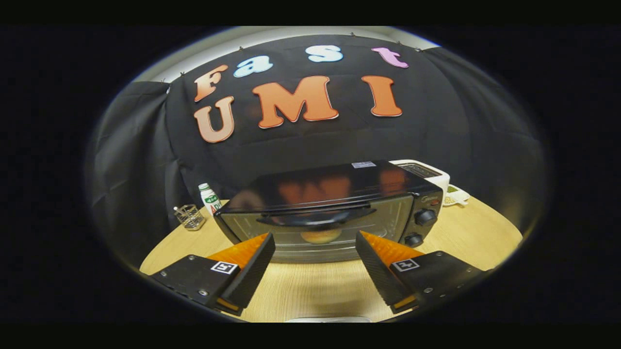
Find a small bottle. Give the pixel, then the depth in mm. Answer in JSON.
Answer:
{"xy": [209, 198], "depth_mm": 458}

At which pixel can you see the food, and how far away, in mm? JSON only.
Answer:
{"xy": [320, 236], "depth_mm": 231}

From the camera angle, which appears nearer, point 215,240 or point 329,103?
point 215,240

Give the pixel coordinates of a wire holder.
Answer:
(189, 216)

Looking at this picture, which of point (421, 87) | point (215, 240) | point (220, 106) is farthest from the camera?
point (220, 106)

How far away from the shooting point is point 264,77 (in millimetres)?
656

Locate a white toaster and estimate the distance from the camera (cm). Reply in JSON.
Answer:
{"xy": [427, 172], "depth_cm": 39.3}

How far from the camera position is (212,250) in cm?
35.3

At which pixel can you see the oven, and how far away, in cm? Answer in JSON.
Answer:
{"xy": [335, 208], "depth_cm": 18.7}

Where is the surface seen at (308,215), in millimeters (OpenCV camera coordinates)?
(-7, 47, 183)

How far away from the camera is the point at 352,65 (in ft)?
1.937

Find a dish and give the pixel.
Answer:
[456, 196]

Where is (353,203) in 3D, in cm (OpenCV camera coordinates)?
(4.7, 3.2, 18.7)

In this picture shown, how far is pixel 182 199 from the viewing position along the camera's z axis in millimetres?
927

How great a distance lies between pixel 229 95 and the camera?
27.54 inches

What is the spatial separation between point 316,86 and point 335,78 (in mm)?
114

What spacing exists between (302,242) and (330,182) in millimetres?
126

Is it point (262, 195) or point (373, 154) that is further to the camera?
point (373, 154)

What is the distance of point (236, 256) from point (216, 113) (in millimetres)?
1008

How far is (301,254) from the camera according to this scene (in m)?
0.265

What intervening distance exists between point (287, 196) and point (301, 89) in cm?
71.2

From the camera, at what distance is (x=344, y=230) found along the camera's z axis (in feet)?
0.730

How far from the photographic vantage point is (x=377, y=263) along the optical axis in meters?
0.086
